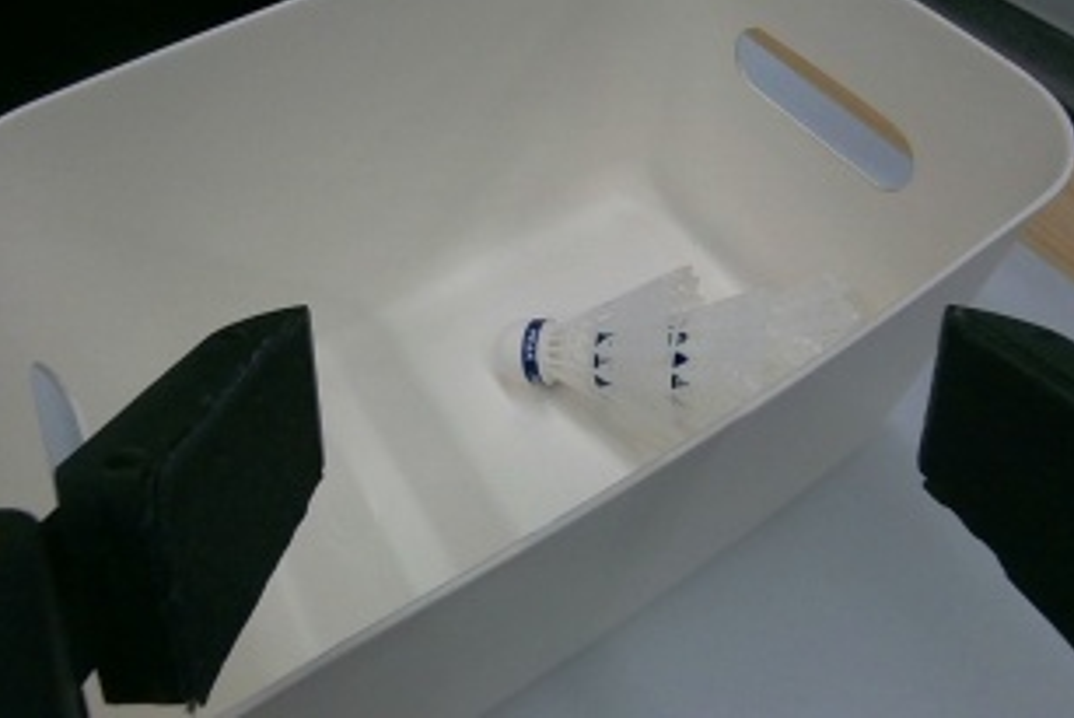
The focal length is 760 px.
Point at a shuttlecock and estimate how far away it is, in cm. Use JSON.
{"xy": [666, 355], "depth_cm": 27.0}
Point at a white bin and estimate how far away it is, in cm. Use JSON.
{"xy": [477, 134], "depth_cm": 30.5}
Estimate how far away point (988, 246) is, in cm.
16.5
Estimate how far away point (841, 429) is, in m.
0.22
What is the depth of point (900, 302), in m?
0.16
